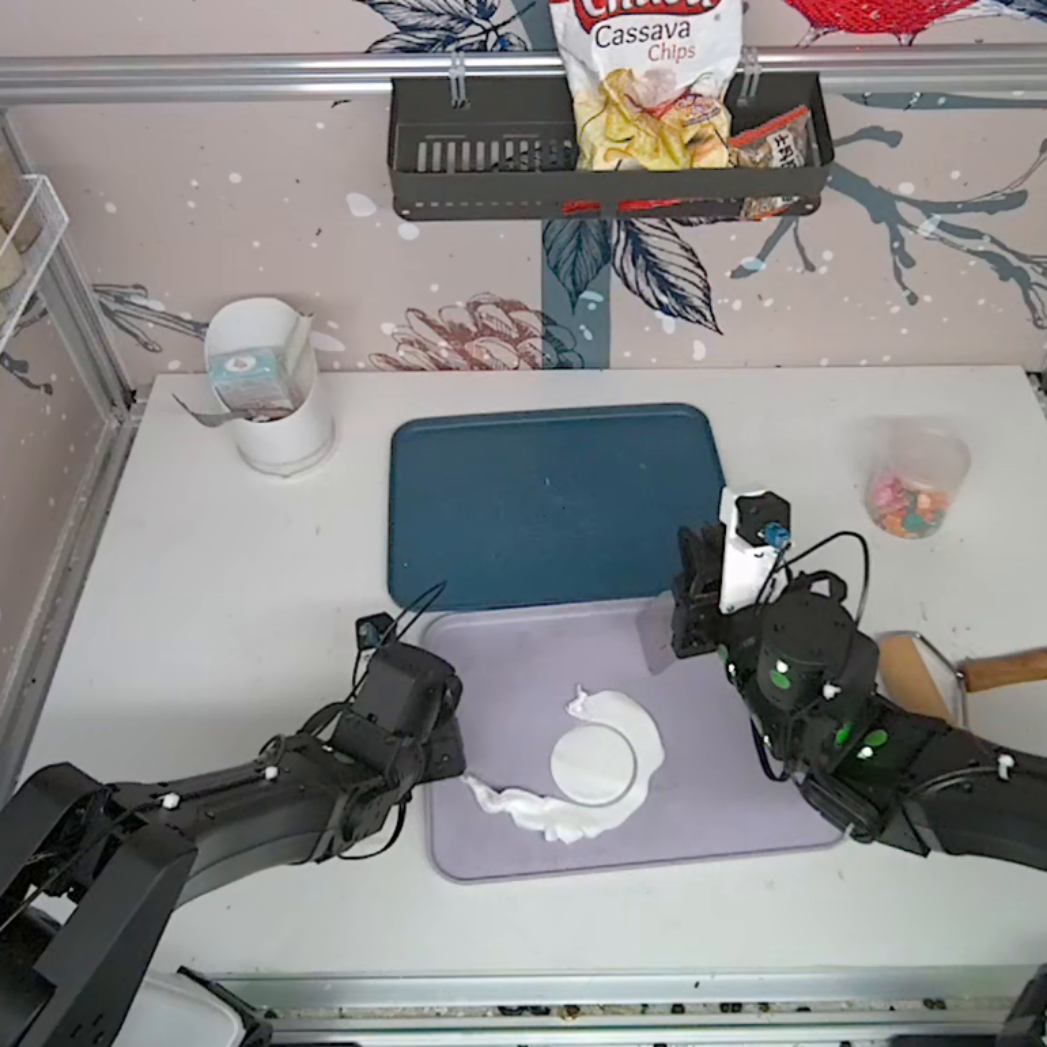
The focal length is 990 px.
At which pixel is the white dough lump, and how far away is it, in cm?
(566, 820), 86.8 cm
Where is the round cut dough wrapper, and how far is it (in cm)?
(593, 764), 91.1 cm
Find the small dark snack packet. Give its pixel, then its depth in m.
(786, 140), 0.872 m
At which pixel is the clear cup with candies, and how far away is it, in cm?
(914, 473), 103.8 cm
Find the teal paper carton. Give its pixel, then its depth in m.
(252, 380), 1.062 m
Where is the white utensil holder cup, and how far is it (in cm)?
(294, 443), 112.1 cm
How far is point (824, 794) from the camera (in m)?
0.630
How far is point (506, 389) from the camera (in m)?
1.250
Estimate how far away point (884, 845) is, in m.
0.634
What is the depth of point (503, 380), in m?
1.254
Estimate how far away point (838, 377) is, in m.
1.239
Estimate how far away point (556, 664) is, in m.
0.996
